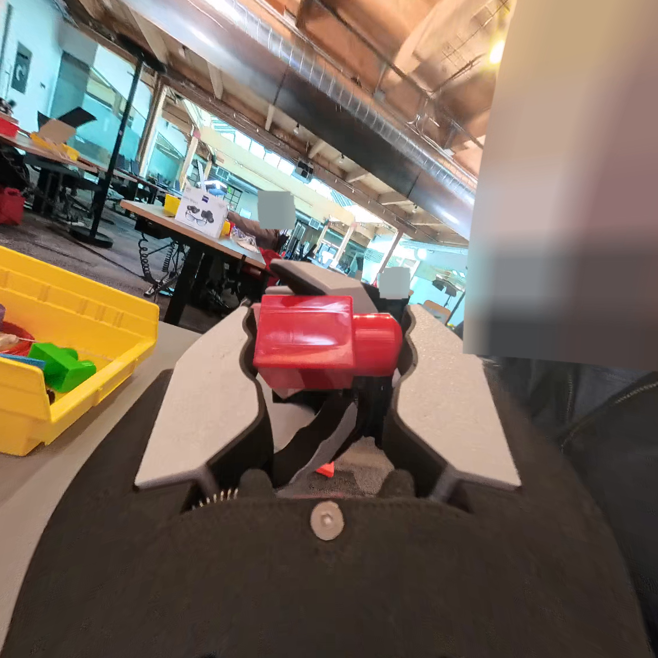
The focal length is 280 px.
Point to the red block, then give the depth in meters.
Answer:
(306, 342), 0.104 meters

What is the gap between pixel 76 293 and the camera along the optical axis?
1.263 feet

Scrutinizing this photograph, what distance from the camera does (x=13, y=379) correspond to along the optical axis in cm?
21.3

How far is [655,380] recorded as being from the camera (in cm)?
21.6

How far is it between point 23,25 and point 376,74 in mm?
6363

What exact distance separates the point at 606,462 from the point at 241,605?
0.296m

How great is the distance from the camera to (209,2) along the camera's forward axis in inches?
105.07

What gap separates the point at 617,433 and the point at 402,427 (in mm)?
266

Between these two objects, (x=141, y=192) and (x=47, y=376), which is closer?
(x=47, y=376)

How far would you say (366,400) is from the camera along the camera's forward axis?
0.198 m

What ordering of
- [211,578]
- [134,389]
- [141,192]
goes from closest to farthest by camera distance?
1. [211,578]
2. [134,389]
3. [141,192]

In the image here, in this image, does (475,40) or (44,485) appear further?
(475,40)

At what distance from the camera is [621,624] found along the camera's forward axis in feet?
0.135

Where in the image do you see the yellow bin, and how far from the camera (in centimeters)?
[107,320], 39.9 centimeters

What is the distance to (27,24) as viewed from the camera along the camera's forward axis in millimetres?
4800

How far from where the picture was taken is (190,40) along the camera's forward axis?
123.68 inches

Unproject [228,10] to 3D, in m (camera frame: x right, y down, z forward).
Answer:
(-0.980, -3.096, 2.680)

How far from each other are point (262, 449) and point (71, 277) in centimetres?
46.6

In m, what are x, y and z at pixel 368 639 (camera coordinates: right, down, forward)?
(0.005, 0.042, 0.037)
